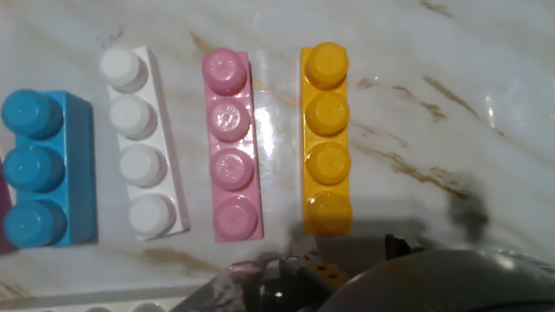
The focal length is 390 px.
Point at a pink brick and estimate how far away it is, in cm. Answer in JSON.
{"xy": [226, 66], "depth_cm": 24.6}
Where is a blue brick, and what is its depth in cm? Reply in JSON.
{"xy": [48, 163], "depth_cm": 22.7}
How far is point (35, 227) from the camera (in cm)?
21.9
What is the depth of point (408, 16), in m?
0.290
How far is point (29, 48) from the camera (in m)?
0.281
